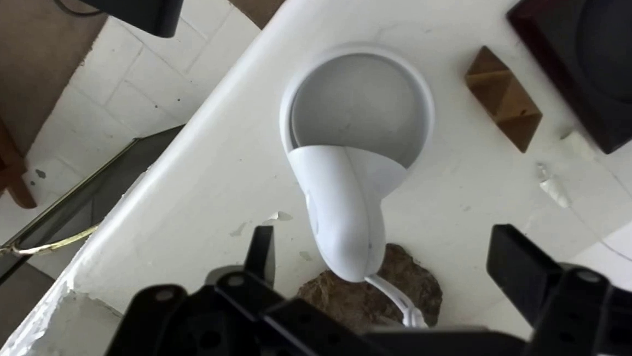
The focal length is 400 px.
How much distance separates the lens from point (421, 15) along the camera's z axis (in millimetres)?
229

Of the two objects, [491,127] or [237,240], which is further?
[237,240]

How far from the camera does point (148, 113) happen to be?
63.10 inches

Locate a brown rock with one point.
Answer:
(396, 280)

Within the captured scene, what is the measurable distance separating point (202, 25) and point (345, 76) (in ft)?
4.427

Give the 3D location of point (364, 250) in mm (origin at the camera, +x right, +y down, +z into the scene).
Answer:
(20, 30, 163)

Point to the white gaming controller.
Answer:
[345,213]

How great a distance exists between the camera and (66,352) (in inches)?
11.65

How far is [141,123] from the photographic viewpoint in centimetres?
162.5

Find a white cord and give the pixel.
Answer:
[555, 189]

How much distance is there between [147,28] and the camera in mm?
264

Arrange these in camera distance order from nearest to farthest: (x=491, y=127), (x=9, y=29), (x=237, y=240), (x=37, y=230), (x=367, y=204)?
(x=367, y=204) < (x=491, y=127) < (x=237, y=240) < (x=37, y=230) < (x=9, y=29)

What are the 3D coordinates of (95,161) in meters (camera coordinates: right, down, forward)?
(-0.950, -0.069, 1.716)

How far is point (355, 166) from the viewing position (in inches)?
7.87

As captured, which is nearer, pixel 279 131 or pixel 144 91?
pixel 279 131

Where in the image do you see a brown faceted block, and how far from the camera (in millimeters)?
(502, 100), 234 millimeters

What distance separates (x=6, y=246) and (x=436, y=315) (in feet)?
3.492

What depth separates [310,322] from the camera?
8.9cm

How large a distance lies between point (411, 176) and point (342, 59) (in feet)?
0.303

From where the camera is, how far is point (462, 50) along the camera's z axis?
23.7 cm

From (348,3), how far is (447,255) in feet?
0.640

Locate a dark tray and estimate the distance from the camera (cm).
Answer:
(557,76), 23.8 cm
